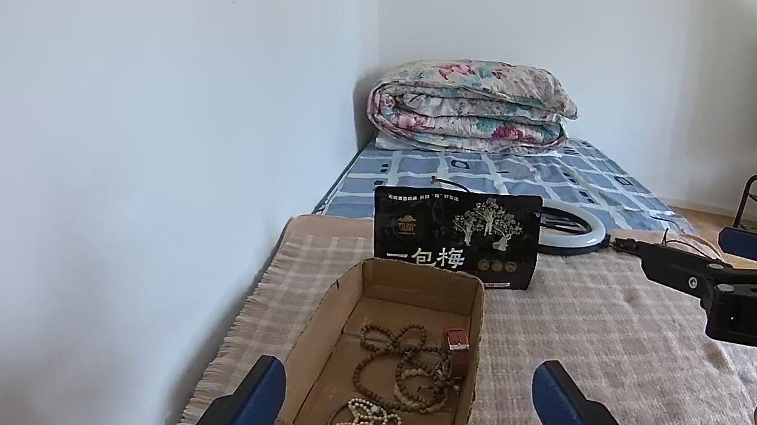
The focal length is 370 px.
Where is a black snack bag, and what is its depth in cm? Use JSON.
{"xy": [481, 235], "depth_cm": 50.0}
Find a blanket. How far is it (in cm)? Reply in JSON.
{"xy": [428, 103], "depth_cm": 114.4}
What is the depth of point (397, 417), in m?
0.329
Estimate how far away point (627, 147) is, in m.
1.581
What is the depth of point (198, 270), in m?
0.395
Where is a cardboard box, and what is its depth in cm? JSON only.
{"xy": [392, 293], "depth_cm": 49.0}
